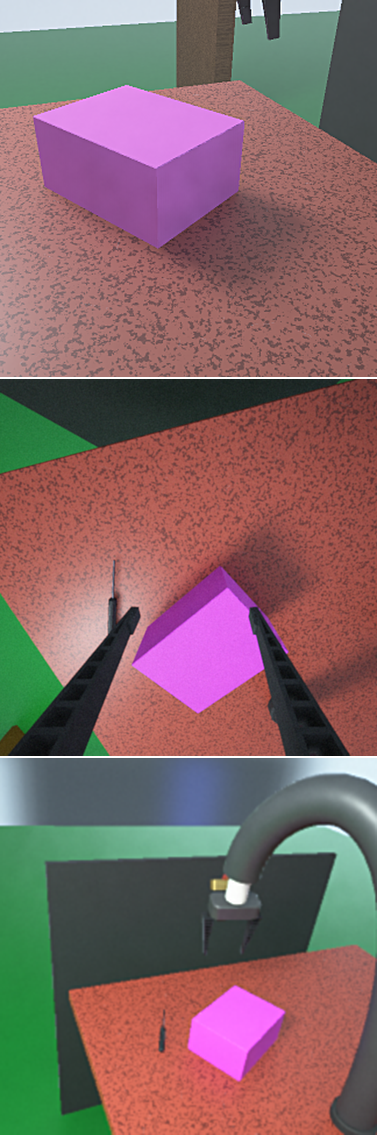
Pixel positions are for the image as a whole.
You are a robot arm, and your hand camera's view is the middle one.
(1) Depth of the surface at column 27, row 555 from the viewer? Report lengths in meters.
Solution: 0.313 meters
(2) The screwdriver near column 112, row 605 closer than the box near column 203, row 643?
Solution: No
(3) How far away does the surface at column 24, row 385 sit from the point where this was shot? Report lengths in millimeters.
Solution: 438 millimeters
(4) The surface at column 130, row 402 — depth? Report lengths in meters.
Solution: 0.562 meters
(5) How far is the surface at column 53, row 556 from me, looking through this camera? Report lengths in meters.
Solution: 0.311 meters
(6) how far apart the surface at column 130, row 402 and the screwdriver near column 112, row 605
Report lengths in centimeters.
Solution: 58.9 centimeters
